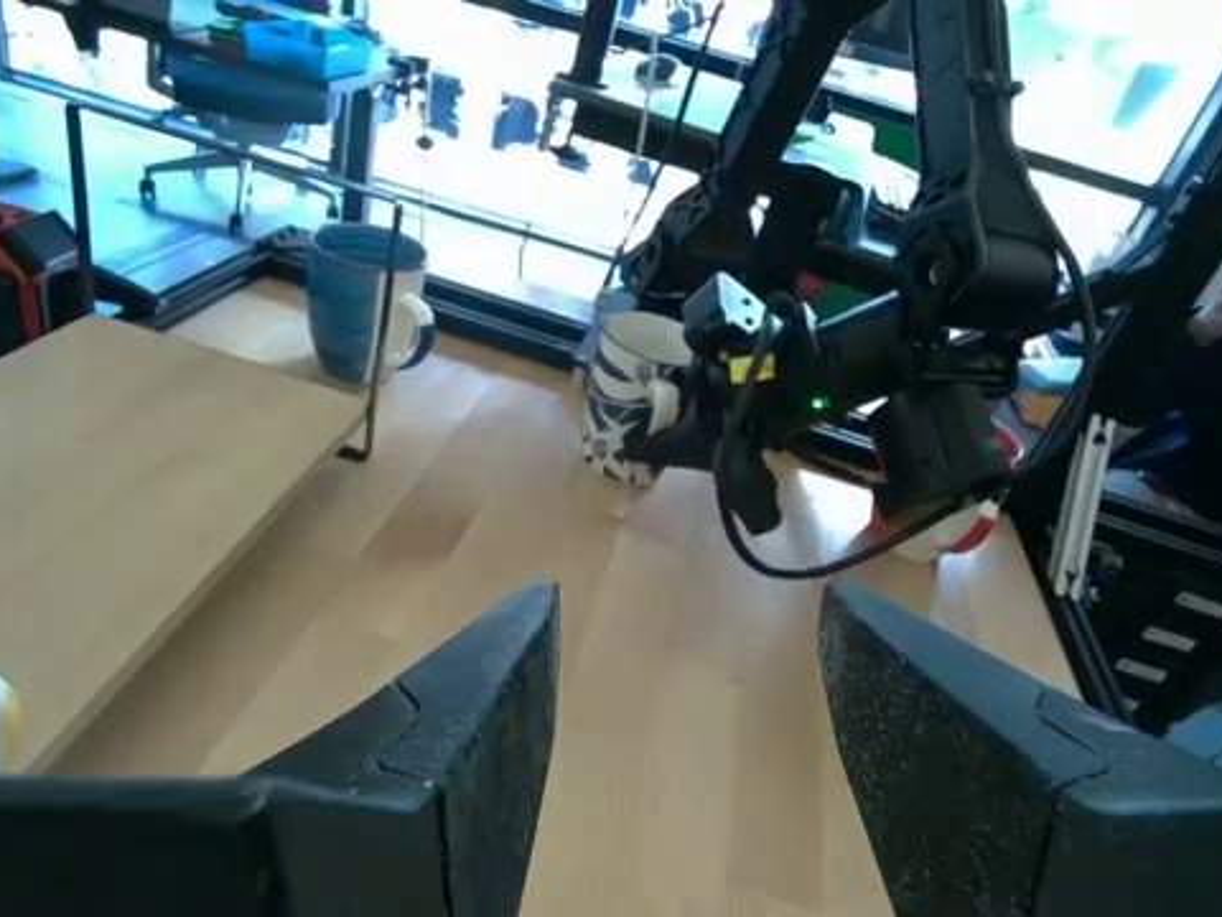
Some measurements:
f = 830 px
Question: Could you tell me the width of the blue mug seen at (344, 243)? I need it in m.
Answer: 0.087 metres

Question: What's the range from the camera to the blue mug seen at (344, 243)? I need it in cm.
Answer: 62.6 centimetres

